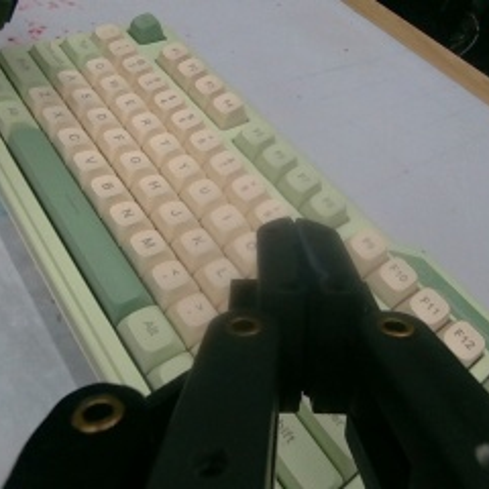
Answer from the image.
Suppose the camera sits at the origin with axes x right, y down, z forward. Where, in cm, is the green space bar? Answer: -5.2, 2.0, 17.2
